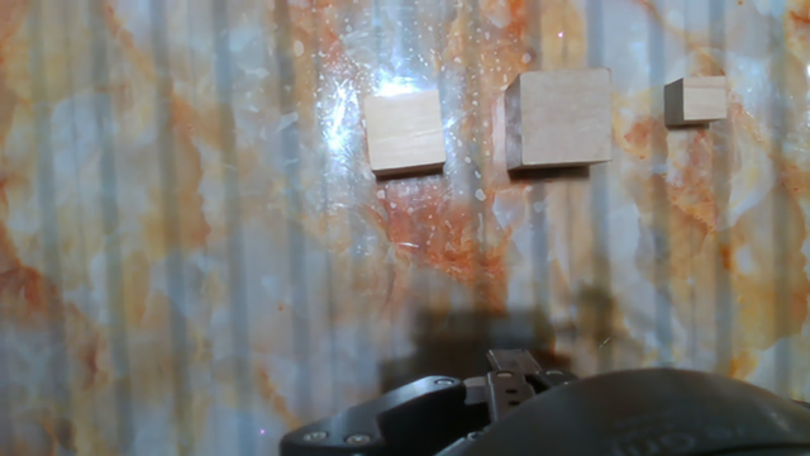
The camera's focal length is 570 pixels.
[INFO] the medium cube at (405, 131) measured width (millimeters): 49
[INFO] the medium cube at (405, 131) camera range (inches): 15
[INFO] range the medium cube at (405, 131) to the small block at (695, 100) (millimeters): 200
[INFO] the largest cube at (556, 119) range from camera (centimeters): 36
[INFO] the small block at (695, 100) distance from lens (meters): 0.39
